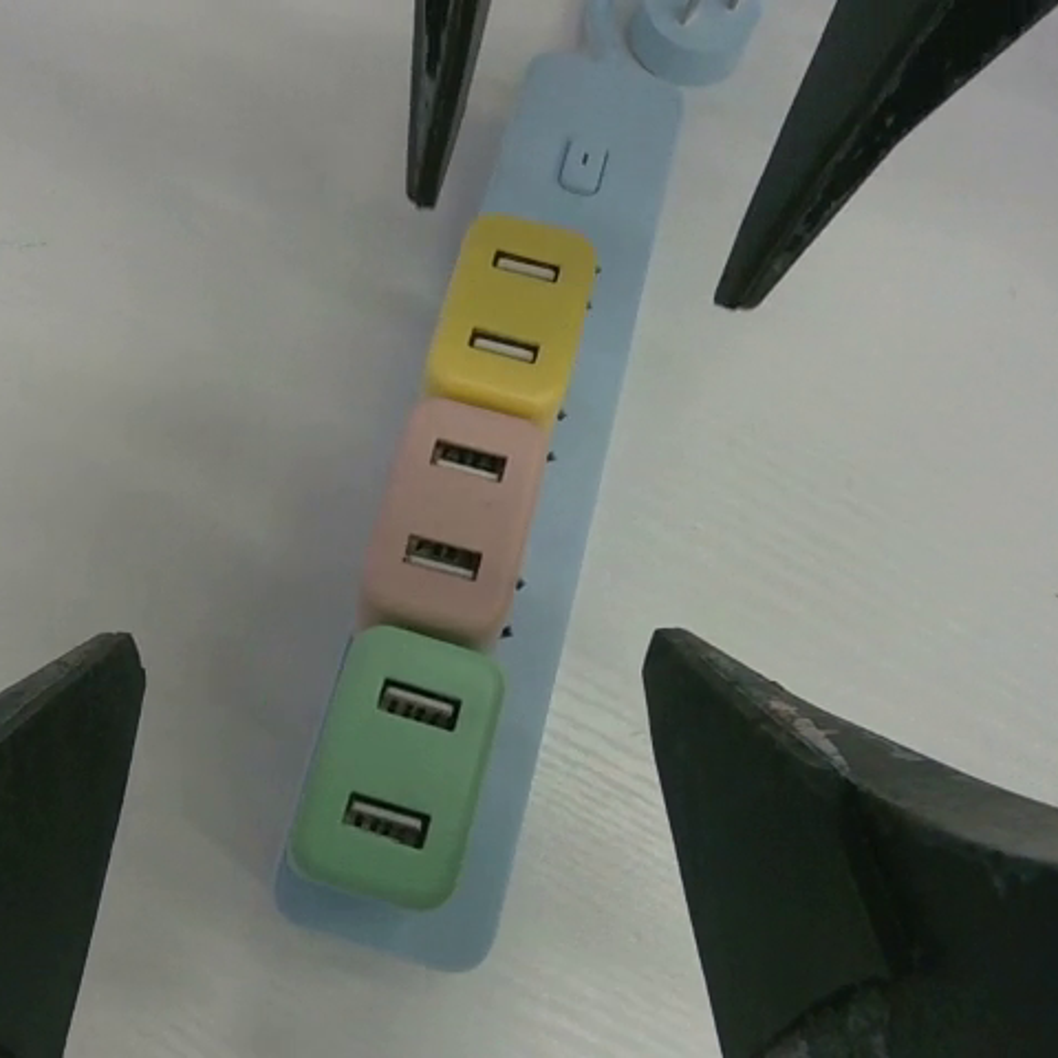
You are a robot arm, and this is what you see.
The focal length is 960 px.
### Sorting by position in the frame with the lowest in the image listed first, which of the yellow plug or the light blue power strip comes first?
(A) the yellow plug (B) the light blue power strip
(A) the yellow plug

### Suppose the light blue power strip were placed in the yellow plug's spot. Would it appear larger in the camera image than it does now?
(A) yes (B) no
(A) yes

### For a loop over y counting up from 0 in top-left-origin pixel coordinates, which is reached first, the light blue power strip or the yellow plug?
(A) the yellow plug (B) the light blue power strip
(B) the light blue power strip

